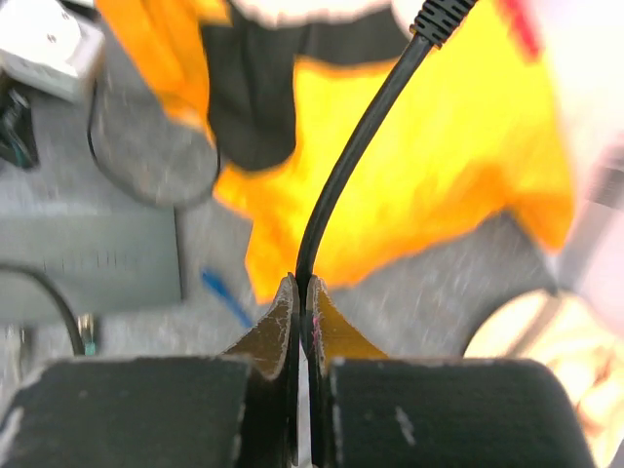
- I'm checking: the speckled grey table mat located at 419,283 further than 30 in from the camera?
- no
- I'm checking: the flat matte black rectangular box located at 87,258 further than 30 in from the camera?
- no
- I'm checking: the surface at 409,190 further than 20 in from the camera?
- no
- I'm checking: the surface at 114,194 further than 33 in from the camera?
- no
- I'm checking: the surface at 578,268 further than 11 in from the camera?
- yes
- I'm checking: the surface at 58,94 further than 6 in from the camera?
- yes
